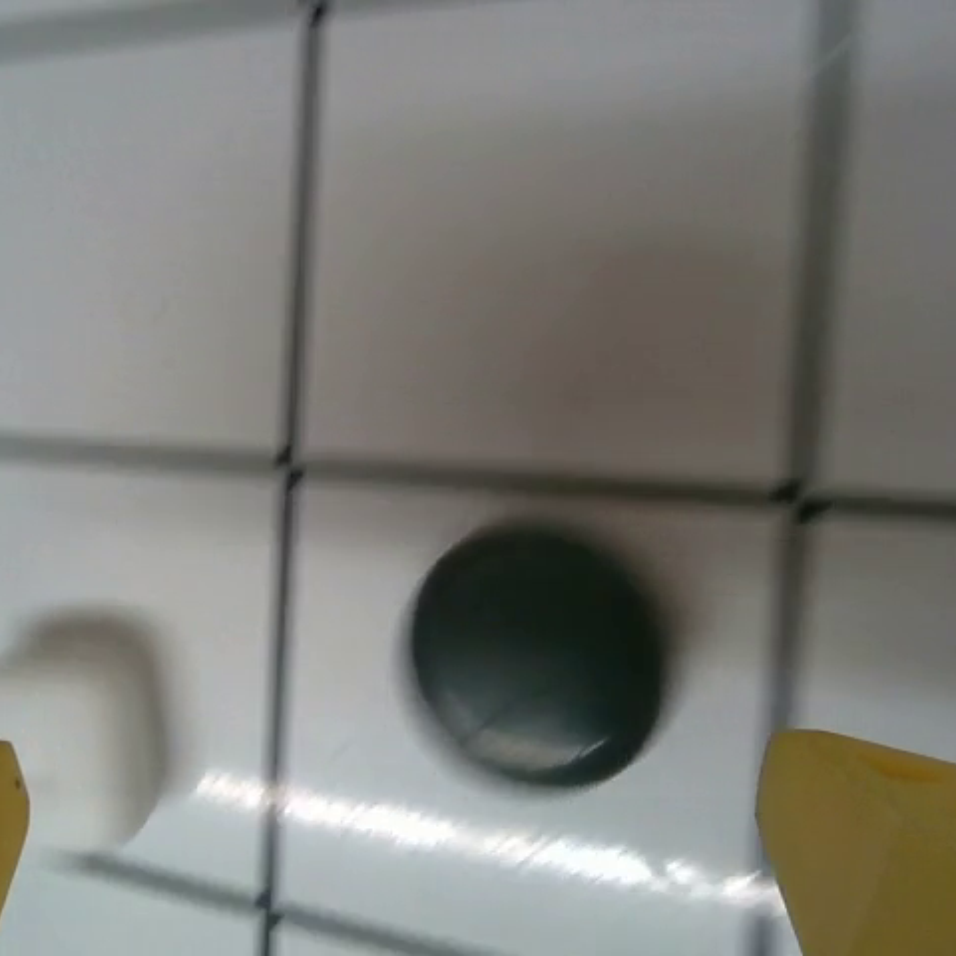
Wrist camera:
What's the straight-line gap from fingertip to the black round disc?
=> 0.054 meters.
